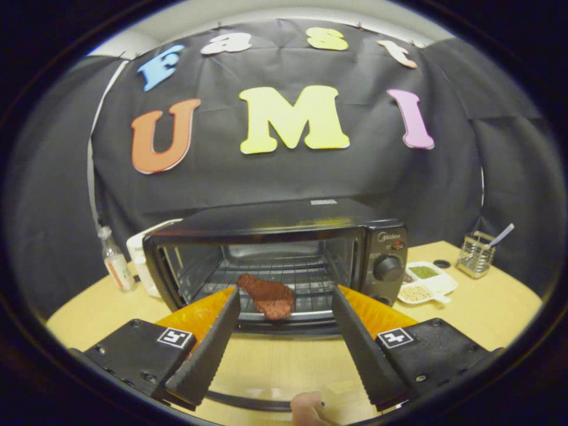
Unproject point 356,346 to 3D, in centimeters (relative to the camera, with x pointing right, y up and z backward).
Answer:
(3.9, -8.4, -7.3)

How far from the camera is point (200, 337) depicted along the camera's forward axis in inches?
2.73

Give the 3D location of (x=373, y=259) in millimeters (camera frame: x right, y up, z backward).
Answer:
(97, -58, -187)

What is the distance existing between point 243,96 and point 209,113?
0.460 ft

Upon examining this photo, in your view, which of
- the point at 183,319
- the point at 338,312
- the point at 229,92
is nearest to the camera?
the point at 183,319

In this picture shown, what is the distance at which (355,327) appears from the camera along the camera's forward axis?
3.19 inches

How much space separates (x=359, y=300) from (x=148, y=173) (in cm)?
74.6

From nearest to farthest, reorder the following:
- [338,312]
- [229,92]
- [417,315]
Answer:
[338,312], [417,315], [229,92]

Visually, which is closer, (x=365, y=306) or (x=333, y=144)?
(x=365, y=306)

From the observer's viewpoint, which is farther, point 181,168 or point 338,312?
point 181,168

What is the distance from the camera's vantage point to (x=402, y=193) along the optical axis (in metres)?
0.581

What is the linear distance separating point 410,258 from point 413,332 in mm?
488

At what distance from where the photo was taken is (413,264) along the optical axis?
14.54 inches

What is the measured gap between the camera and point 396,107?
53.2cm

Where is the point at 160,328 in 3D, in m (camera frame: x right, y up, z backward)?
(-0.063, -0.066, -0.062)

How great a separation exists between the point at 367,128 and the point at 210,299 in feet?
2.278

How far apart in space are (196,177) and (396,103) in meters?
0.821

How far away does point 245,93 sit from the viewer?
0.548 metres

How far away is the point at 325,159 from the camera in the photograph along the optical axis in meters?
0.574

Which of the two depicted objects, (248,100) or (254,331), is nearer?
(254,331)

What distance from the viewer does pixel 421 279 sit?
0.302 m

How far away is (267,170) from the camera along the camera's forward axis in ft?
1.902

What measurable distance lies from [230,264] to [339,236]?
1.011 ft
